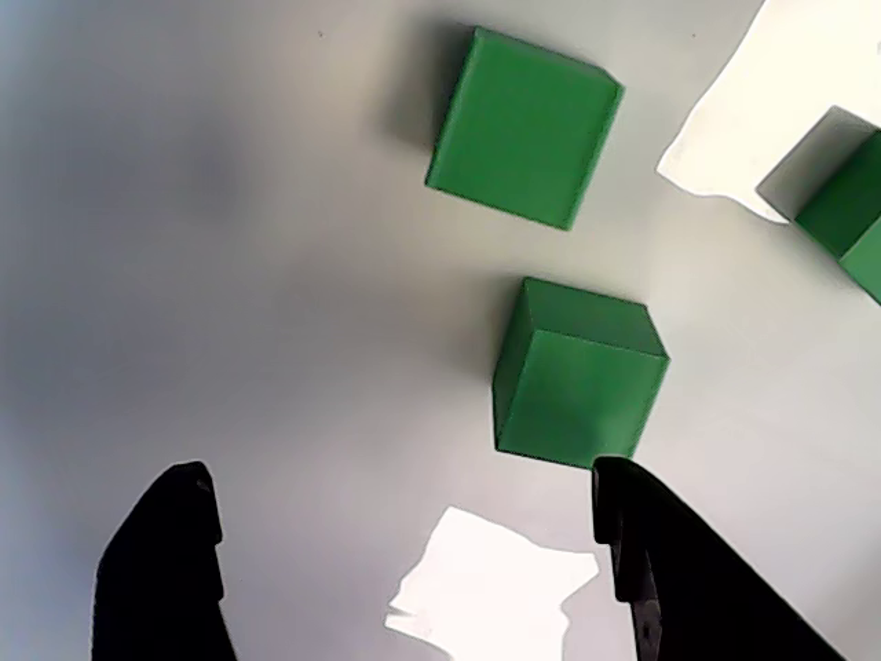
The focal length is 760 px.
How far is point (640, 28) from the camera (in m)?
0.108
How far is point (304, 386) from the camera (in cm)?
13.3
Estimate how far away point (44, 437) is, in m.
0.138
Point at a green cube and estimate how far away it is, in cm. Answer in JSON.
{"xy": [582, 361], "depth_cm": 11.0}
